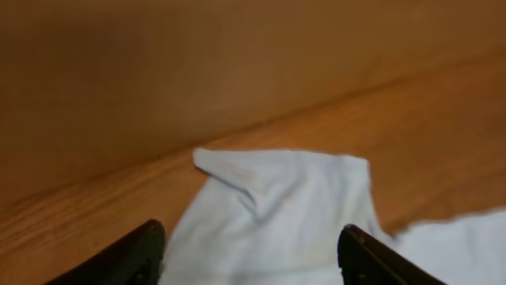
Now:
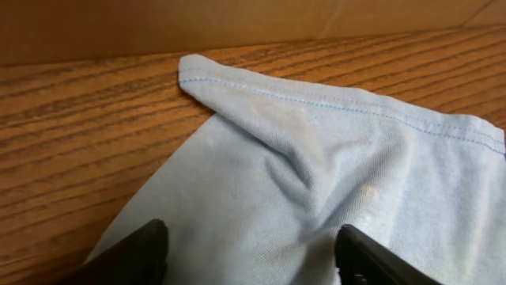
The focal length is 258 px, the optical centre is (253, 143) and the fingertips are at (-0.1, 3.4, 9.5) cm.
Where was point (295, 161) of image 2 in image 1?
[249, 193]
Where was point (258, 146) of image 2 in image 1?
[233, 188]
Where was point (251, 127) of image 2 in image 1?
[228, 180]
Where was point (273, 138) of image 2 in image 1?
[238, 184]
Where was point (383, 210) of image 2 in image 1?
[292, 209]
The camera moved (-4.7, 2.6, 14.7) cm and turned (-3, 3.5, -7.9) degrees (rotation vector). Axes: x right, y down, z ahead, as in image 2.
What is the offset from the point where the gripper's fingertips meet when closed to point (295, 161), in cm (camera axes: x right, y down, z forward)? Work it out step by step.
Same point in image 1: (249, 193)
Lens distortion: small
Corrected for the turn = (249, 193) rotated by (3, -3.5, 7.9) degrees = (227, 177)
Disparity in x = 227 - 295 = -68 px
Pixels from centre = 227 - 253 = -26 px
Depth = (focal length · move right - pixels from centre · move ahead) / disparity = (258 · (-4.7) - (-26) · 14.7) / (-68) = (-1212.6 - (-382.2)) / (-68) = -830.4 / (-68) = 12.2 cm
Right of the camera = (x - centre x) · depth / focal length = (295 - 253) · 12.2 / 258 = 2.0 cm
Down from the camera = (y - centre y) · depth / focal length = (161 - 143) · 12.2 / 258 = 0.9 cm
Offset = (right, down, depth) - fingertips = (2.0, 0.9, 12.2) - (-0.1, 3.4, 9.5) = (2.1, -2.5, 2.7) cm
If I closed now, would that point be between the fingertips? no
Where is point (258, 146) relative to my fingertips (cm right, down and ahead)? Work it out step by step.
Same point in image 1: (233, 188)
Lens distortion: small
Corrected for the turn = (233, 188) rotated by (3, -3.5, 7.9) degrees = (212, 170)
Disparity in x = 212 - 258 = -46 px
Pixels from centre = 212 - 253 = -41 px
Depth = (focal length · move right - pixels from centre · move ahead) / disparity = (258 · (-4.7) - (-41) · 14.7) / (-46) = (-1212.6 - (-602.7)) / (-46) = -609.9 / (-46) = 13.3 cm
Right of the camera = (x - centre x) · depth / focal length = (258 - 253) · 13.3 / 258 = 0.3 cm
Down from the camera = (y - centre y) · depth / focal length = (146 - 143) · 13.3 / 258 = 0.2 cm
Offset = (right, down, depth) - fingertips = (0.3, 0.2, 13.3) - (-0.1, 3.4, 9.5) = (0.4, -3.2, 3.8) cm
If I closed now, would that point be between the fingertips? no
